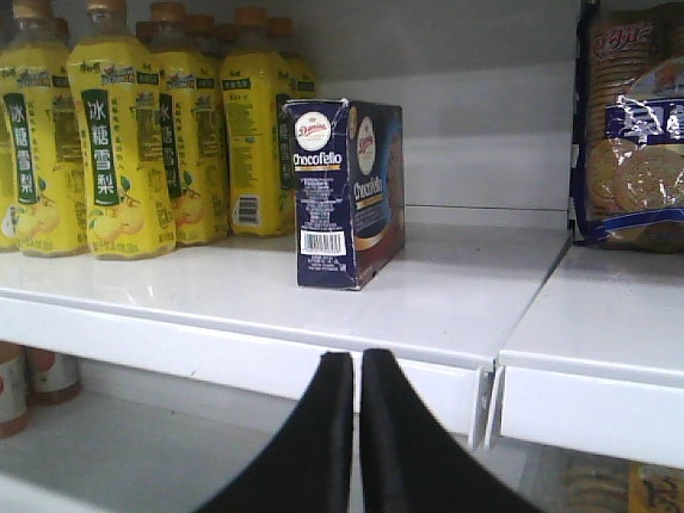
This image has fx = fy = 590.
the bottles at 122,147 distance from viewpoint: 47.0 cm.
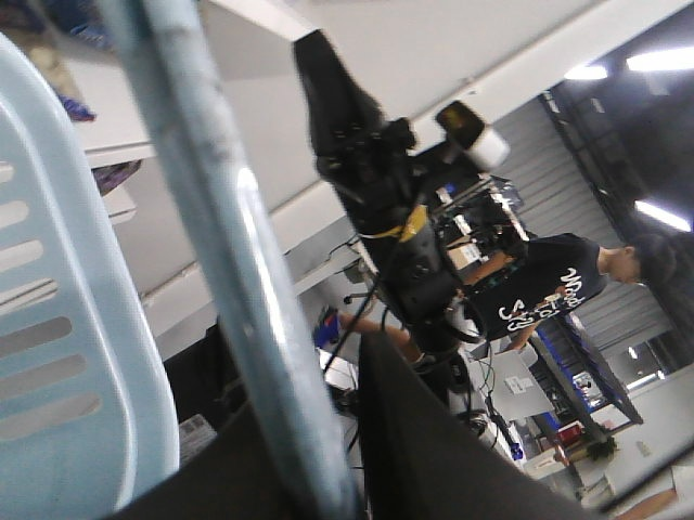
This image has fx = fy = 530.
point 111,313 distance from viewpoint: 24.7 cm.
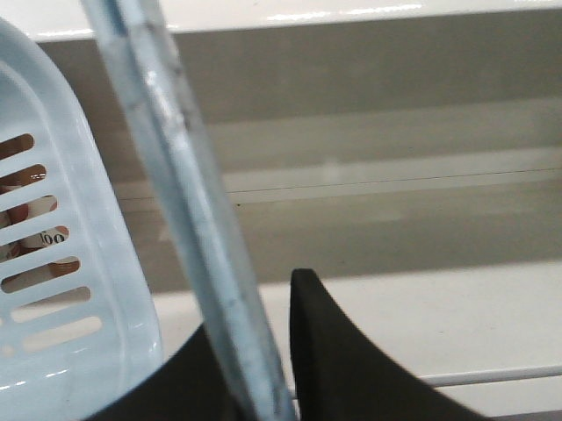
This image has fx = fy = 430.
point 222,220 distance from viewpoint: 6.9 cm.
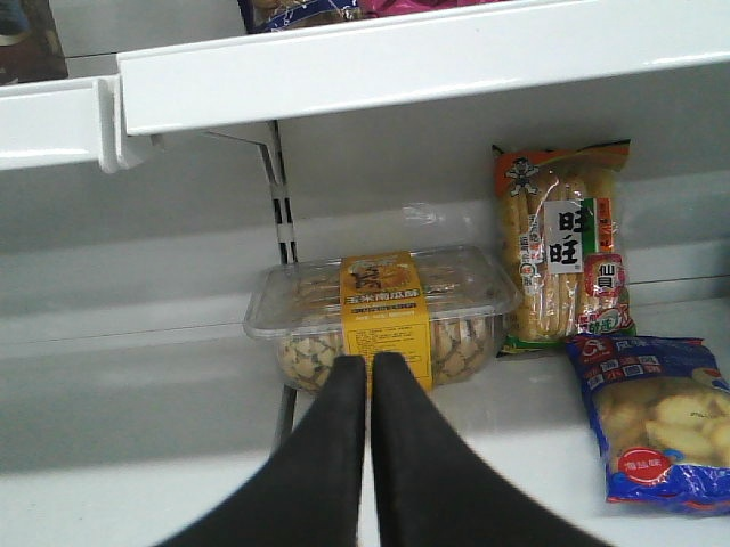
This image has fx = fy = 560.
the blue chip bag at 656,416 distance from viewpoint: 40.6 cm.
